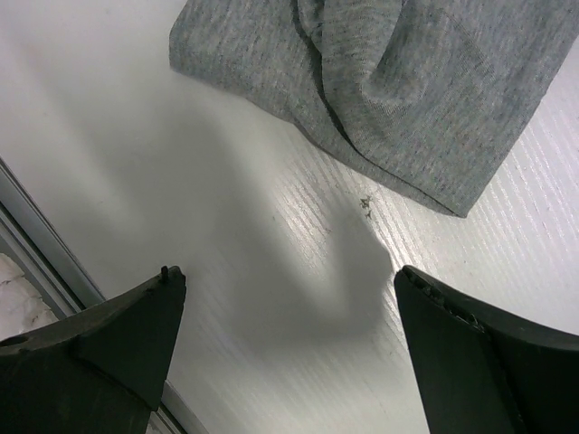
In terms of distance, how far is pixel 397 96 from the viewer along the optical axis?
127 millimetres

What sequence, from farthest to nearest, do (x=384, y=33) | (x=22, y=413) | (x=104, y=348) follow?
(x=384, y=33)
(x=104, y=348)
(x=22, y=413)

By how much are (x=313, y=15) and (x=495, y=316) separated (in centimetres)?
11.9

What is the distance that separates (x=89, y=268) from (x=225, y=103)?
0.091 m

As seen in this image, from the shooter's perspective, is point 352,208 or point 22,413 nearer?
point 22,413

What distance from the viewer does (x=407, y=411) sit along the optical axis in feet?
0.547

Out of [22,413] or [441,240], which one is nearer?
[22,413]

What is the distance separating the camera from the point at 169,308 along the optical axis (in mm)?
128

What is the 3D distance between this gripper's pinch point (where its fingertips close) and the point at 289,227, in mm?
21

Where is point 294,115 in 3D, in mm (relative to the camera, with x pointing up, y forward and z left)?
(43, 145, -2)

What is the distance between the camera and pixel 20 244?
0.482 feet

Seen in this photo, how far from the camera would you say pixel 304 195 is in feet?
0.498

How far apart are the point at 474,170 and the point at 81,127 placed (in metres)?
0.163

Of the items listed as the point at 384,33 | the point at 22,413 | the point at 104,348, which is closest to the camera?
the point at 22,413

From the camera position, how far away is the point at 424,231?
0.514ft

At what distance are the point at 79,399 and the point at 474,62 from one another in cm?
16.6

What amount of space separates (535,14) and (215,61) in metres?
0.128

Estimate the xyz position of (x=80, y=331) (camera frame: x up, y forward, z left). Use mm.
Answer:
(-26, 82, 49)

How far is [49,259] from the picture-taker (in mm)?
149

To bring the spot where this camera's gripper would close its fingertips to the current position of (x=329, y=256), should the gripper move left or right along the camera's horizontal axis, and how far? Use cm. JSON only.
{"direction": "right", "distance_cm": 2.0}

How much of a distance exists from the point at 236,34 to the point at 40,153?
0.093m

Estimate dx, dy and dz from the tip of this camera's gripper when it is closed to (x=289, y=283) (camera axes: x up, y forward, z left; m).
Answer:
(-0.005, 0.007, -0.002)

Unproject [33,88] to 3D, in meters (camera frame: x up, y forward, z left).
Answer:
(0.053, 0.141, 0.102)

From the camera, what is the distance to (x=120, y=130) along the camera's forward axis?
14.5 centimetres

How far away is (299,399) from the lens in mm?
163

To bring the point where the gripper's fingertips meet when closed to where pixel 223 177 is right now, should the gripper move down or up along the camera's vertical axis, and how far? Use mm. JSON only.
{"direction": "up", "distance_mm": 41}

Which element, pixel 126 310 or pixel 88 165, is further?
pixel 88 165
